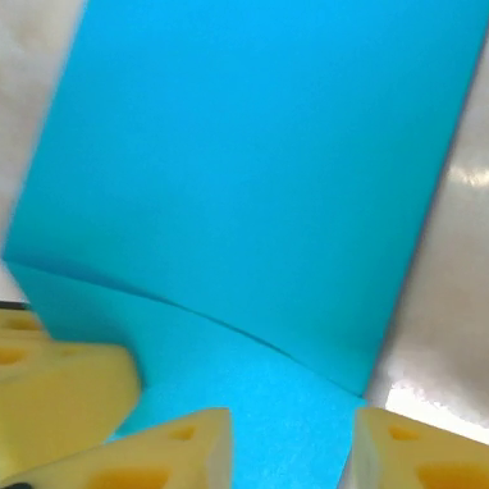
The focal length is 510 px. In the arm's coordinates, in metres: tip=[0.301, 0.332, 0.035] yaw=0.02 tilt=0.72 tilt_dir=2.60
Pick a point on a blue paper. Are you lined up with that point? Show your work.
Blue paper: pixel (292, 414)
Going straight down, the gripper lands at: (361, 387)
Gap right in the image ≈ -0.017 m
Gap up in the image ≈ -0.010 m
Image right, in the arm's axes = (cos(yaw), sin(yaw)) = (cos(0.02), sin(0.02)) = (1.000, 0.020)
Image up, in the arm's axes = (-sin(yaw), cos(yaw)) = (-0.020, 1.000)
Move = gap right × image right + gap up × image up = -0.017 × (1.000, 0.020) + (-0.010) × (-0.020, 1.000) = (-0.017, -0.010) m
Target = tip + move = (0.301, 0.332) + (-0.017, -0.010) = (0.284, 0.322) m
Length of the move = √((-0.017)² + (-0.010)²) = 0.01972 m
Lined up (within 0.02 m)? 0.01972 < 0.02, so yes
